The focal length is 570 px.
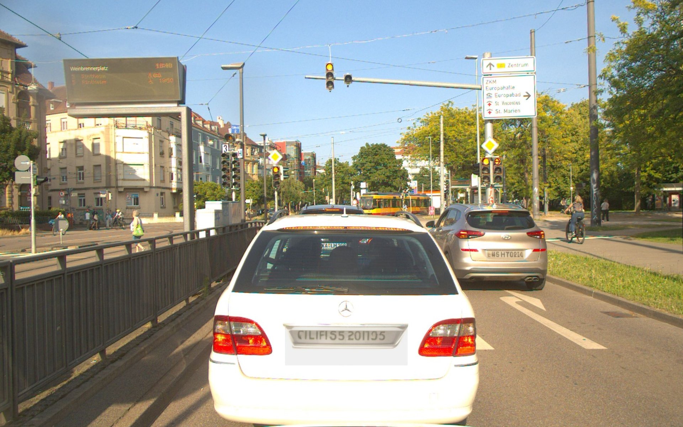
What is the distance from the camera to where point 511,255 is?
34.9ft

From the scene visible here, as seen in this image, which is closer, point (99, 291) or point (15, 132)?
point (99, 291)

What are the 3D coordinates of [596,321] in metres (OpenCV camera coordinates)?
(3.48, 1.49, 8.04)

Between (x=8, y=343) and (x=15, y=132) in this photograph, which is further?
(x=15, y=132)

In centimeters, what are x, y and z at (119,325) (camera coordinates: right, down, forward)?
(-208, 101, 525)

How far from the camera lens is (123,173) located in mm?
73149

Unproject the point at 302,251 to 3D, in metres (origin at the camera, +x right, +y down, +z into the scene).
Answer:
(-0.28, 0.25, 3.60)

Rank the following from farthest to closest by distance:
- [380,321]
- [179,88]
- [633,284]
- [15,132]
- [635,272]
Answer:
[15,132], [635,272], [633,284], [179,88], [380,321]

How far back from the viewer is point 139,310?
583 cm

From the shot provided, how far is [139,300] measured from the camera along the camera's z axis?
5.84 metres

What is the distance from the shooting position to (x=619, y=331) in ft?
24.4

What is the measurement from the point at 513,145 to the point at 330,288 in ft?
167

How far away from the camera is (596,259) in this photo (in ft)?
46.7

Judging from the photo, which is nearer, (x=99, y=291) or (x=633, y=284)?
(x=99, y=291)

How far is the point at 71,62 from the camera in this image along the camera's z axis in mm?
8275

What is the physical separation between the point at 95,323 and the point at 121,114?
444cm

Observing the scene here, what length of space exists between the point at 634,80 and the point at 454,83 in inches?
405

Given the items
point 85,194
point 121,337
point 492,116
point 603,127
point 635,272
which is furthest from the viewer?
point 85,194

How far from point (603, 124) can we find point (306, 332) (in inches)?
975

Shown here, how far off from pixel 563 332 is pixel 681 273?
16.2 feet

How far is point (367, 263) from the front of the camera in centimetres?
339

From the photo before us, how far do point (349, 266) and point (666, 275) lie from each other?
9705mm

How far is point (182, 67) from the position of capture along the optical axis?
8640 mm
